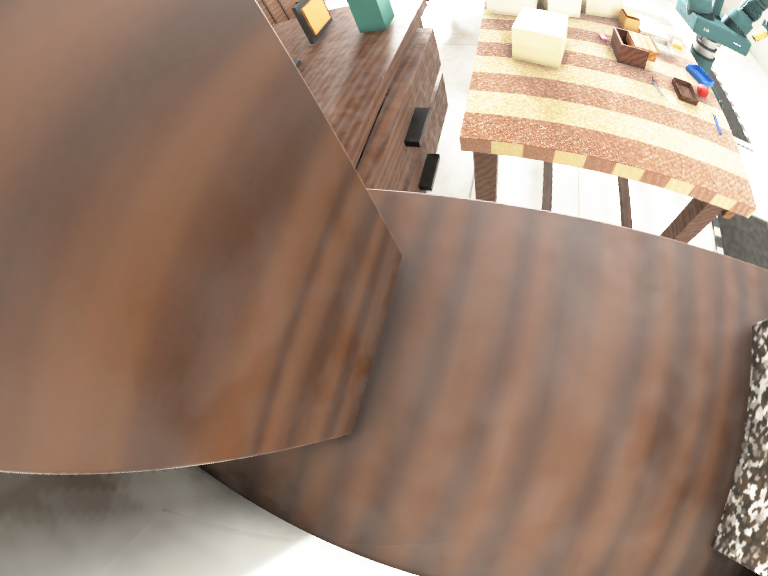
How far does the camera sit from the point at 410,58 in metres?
1.146

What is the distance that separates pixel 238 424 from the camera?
0.088 meters

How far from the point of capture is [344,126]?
3.116ft

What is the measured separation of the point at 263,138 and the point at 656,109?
1.287 meters

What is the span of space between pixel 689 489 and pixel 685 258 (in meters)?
0.155

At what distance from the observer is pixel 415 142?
3.652 feet

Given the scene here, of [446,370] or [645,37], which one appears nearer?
[446,370]

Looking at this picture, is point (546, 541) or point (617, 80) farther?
point (617, 80)

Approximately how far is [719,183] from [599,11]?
102.3 cm

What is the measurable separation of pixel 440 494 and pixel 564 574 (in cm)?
10.1

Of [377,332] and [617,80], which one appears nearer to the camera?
[377,332]

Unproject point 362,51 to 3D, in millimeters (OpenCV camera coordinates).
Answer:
(-88, -968, 1093)

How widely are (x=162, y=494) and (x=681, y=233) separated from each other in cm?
152.5

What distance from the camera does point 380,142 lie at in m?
1.016

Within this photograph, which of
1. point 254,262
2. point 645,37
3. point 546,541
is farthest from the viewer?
point 645,37

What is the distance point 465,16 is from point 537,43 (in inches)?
90.86

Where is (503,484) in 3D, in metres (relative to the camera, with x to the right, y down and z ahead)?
(0.068, 0.111, 0.153)

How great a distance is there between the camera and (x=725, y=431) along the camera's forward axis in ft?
0.373

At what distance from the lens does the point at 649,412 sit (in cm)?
14.0

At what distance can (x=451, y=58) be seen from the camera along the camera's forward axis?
2099 millimetres

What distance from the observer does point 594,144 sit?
745mm

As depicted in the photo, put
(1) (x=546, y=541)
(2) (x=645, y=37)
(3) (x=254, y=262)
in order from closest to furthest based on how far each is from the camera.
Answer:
(3) (x=254, y=262) → (1) (x=546, y=541) → (2) (x=645, y=37)

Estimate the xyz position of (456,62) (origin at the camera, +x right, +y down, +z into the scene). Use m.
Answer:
(0.560, -1.743, 2.068)
